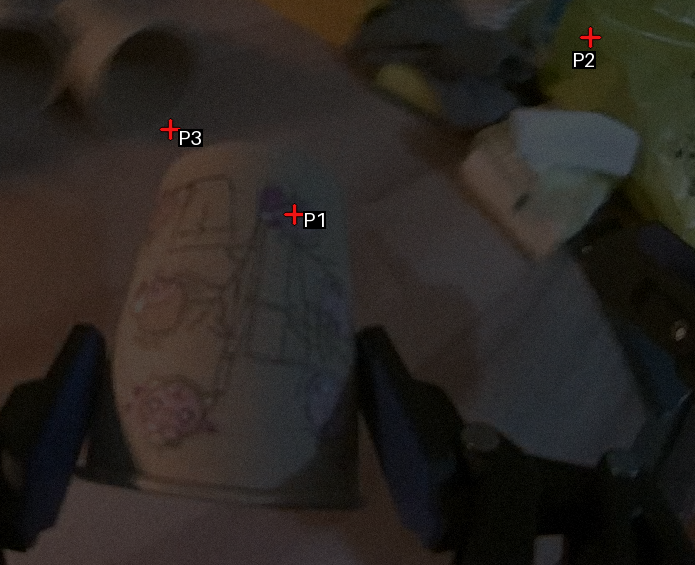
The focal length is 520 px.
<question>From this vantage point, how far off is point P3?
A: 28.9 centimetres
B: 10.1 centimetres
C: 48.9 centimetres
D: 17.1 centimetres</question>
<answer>A</answer>
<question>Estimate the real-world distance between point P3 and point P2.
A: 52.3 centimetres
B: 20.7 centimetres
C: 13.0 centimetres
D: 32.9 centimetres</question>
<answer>D</answer>
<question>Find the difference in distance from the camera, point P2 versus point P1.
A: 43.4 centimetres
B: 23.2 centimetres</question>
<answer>B</answer>
